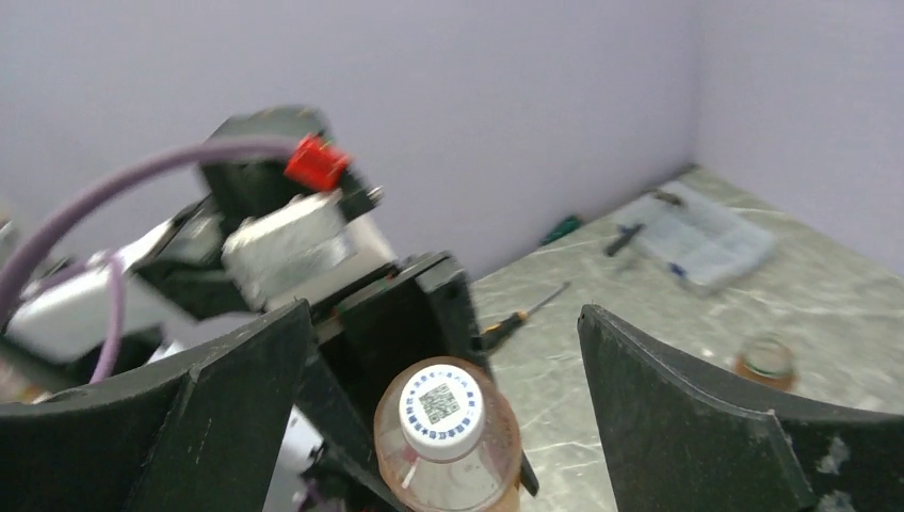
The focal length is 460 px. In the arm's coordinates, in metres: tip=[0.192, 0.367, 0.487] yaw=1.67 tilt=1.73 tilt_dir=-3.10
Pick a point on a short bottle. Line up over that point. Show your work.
Short bottle: pixel (447, 436)
Going straight down, the gripper lands at: (500, 424)
Gap right in the picture ≈ -0.015 m
Gap up in the picture ≈ -0.015 m
Picture right, in the arm's axes = (cos(yaw), sin(yaw)) = (cos(1.67), sin(1.67)) = (-0.099, 0.995)
Picture up, in the arm's axes = (-sin(yaw), cos(yaw)) = (-0.995, -0.099)
Move = gap right × picture right + gap up × picture up = -0.015 × (-0.099, 0.995) + (-0.015) × (-0.995, -0.099) = (0.016, -0.013) m
New position = tip + move = (0.192, 0.367) + (0.016, -0.013) = (0.208, 0.354) m
Length of the move = √(0.016² + (-0.013)²) = 0.021 m
Lined up already (within 0.02 m)? 0.021 ≥ 0.02, so no
